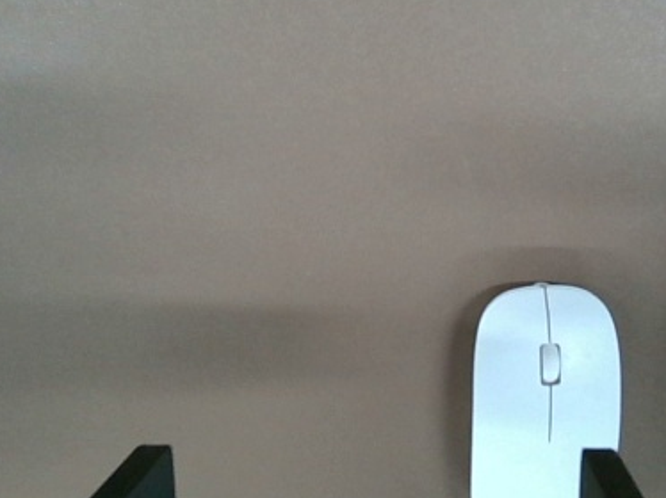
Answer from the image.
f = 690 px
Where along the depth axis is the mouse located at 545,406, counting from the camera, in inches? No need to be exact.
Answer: 10 in.
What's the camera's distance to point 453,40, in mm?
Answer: 241 mm.
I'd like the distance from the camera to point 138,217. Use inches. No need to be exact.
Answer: 10 in.
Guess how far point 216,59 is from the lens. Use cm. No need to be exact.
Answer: 25 cm.
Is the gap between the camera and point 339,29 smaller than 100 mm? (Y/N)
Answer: N.
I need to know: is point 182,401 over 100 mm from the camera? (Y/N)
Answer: Y.
